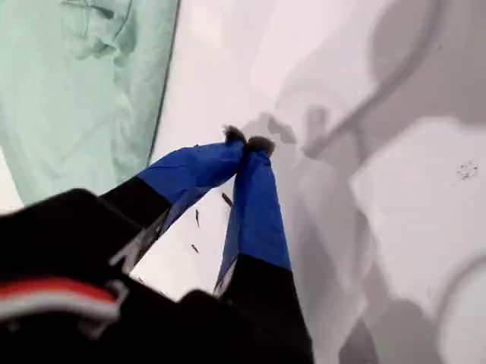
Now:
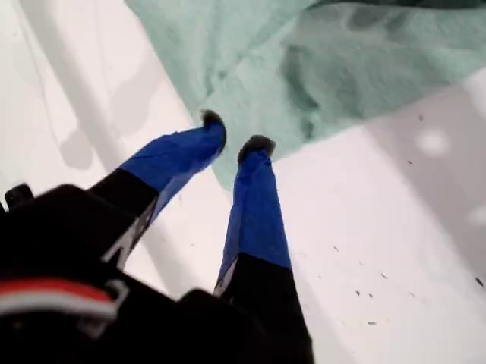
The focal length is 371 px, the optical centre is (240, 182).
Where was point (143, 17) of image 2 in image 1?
out of view
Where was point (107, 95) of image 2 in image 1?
out of view
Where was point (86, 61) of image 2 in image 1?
out of view
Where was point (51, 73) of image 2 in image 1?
out of view
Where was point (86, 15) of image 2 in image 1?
out of view
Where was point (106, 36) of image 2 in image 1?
out of view
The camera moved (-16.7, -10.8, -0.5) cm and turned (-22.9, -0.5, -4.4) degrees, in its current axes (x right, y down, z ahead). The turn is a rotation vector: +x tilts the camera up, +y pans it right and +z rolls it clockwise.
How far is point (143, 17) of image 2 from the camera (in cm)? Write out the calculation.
In image 1: out of view, so can't triangulate
Depth ≈ 29.9 cm
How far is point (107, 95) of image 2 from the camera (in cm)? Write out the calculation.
In image 1: out of view, so can't triangulate
Depth ≈ 36.8 cm
